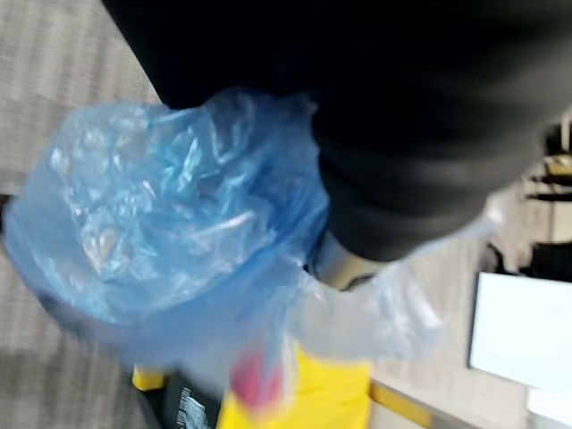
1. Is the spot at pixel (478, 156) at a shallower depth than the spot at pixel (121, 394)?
Yes
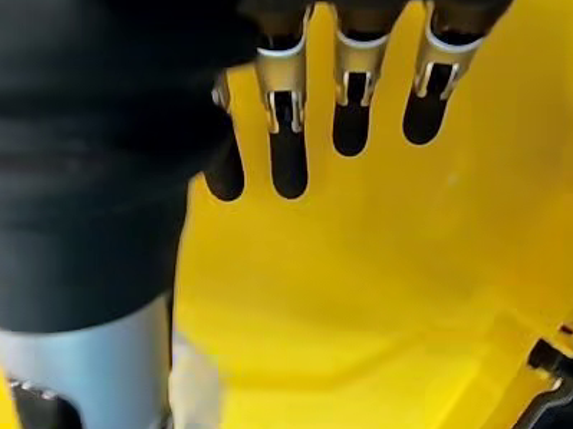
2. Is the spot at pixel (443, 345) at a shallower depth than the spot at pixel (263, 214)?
No
